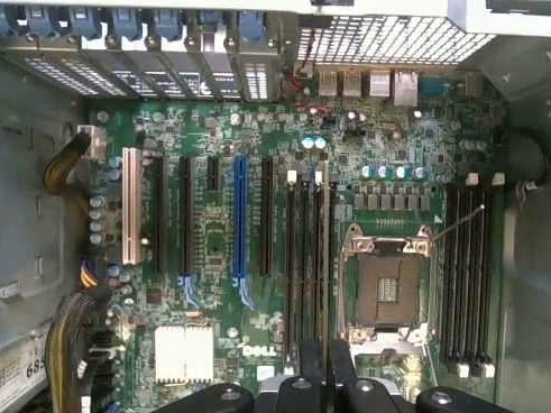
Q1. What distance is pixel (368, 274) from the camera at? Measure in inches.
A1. 13.5

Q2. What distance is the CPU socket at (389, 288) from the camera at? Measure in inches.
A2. 13.5

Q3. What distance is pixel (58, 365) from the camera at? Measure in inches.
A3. 10.3

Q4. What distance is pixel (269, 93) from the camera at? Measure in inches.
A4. 12.6

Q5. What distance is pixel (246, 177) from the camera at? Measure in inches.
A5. 13.4

